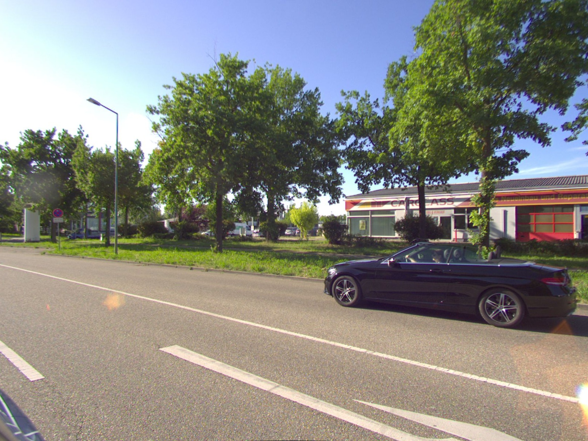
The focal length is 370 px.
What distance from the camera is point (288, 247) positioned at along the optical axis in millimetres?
26425

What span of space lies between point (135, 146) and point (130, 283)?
19134mm

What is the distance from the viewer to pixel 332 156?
25.2 meters

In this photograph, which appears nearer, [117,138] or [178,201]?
[178,201]

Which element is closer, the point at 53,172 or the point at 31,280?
the point at 31,280

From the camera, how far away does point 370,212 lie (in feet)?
114

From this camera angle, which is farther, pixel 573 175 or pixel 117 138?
pixel 573 175

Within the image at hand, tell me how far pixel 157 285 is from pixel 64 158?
1193 inches

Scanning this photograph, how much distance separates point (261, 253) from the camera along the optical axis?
20.7m

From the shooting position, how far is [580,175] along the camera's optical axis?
102 ft

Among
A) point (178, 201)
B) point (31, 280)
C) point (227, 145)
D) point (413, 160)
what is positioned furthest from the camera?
point (178, 201)

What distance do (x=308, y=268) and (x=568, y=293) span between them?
8.68 m

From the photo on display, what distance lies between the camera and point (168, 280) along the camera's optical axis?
1214cm

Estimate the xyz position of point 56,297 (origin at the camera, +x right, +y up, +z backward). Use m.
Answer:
(-5.55, -1.74, -8.54)

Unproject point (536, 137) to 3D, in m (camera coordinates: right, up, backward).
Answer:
(6.93, 2.29, -10.51)

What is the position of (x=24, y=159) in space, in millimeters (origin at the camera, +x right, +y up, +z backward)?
(-21899, 4803, -29621)

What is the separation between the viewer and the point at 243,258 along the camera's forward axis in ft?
56.6

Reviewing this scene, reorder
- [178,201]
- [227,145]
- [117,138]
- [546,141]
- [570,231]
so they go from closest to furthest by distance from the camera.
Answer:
[546,141] < [227,145] < [178,201] < [117,138] < [570,231]

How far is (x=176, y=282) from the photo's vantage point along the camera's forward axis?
11.6 metres

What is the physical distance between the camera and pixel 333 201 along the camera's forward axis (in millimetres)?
28426

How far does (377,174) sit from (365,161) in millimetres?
1411

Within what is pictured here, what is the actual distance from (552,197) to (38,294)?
98.2 feet

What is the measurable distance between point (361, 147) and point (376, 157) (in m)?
2.49
